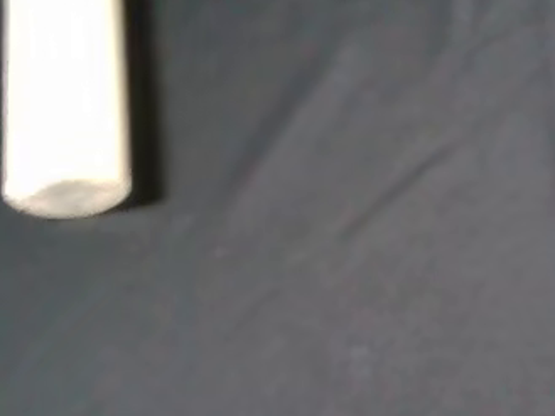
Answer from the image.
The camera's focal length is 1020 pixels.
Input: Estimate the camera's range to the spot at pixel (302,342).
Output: The camera is 43.6 centimeters from the spot at pixel (302,342).
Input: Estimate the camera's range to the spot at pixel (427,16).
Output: The camera is 50.2 centimeters from the spot at pixel (427,16).
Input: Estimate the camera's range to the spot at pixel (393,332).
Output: The camera is 43.4 centimeters from the spot at pixel (393,332).
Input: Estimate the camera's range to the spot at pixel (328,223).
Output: The camera is 45.8 centimeters from the spot at pixel (328,223).
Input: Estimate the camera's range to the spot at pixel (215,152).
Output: The camera is 47.8 centimeters from the spot at pixel (215,152).
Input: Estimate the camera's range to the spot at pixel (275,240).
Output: The camera is 45.7 centimeters from the spot at pixel (275,240).
